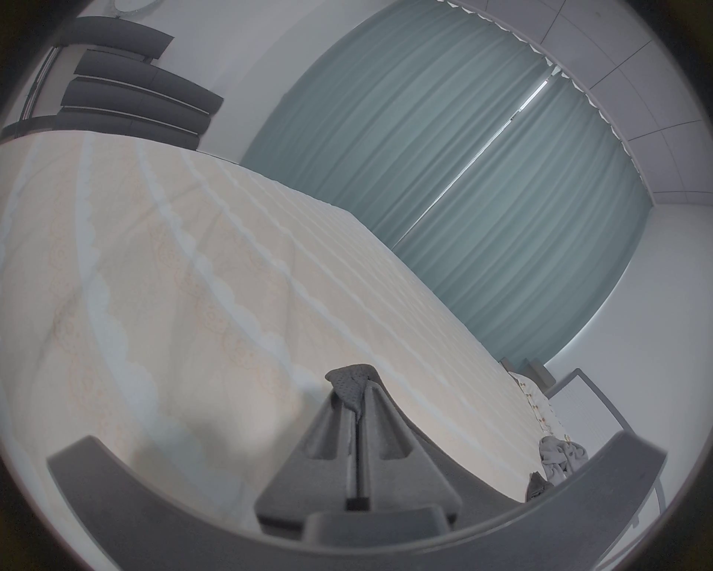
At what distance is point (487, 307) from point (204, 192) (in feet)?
5.387

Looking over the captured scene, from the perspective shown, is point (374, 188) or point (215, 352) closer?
point (215, 352)

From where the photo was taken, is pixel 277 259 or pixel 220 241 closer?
pixel 220 241

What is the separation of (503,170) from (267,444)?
5.587ft

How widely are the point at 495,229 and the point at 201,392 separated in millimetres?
1581

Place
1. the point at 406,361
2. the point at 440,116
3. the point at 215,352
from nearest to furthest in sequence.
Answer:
the point at 215,352
the point at 406,361
the point at 440,116

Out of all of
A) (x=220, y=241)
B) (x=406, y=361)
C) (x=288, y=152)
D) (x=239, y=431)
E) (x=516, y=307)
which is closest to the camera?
(x=239, y=431)

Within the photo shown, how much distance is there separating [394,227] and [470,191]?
0.606m

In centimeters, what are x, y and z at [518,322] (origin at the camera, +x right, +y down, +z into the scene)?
(131.7, 29.6, 124.6)

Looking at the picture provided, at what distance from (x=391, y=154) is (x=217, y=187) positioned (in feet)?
4.628

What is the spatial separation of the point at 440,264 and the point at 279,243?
1289mm

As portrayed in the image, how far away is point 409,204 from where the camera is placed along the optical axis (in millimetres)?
1291

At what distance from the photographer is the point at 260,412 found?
3.18 inches

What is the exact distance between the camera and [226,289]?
0.398ft

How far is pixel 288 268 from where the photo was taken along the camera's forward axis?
0.658 feet

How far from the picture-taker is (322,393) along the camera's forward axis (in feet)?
0.380

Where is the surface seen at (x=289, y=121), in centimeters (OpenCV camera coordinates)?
(-60.2, -151.6, 138.8)

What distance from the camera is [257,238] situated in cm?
20.0

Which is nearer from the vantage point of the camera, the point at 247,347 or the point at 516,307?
the point at 247,347

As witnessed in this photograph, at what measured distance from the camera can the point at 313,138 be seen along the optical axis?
137.9 centimetres

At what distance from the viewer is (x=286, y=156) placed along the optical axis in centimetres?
149.2

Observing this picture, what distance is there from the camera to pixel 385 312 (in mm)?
304

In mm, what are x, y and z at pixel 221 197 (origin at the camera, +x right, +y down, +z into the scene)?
(-171, -113, 204)
